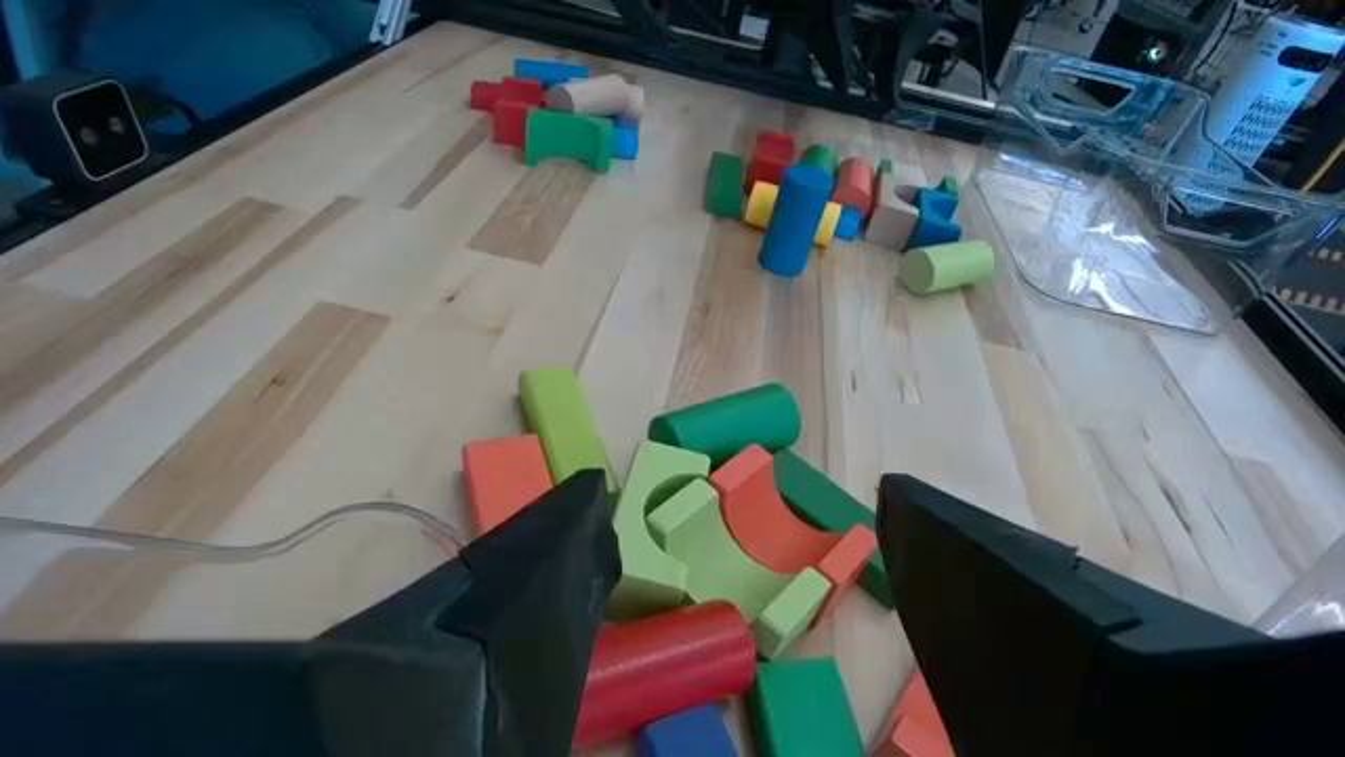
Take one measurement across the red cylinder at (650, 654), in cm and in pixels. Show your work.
True size ≈ 2.7 cm
Opposite edges: (640, 621), (670, 713)
Size in the image = √((670 - 640)² + (713 - 621)²) = 97 px
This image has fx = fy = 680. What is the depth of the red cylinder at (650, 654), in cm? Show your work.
Distance = focal length × true size / size in the image = 680 × 2.7 / 97 = 18.9 cm
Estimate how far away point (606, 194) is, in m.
0.472
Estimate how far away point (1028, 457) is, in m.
0.342
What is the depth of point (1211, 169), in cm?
60.6
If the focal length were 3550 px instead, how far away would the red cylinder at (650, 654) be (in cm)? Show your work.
Distance = focal length × true size / size in the image = 3550 × 2.7 / 97 = 98.8 cm
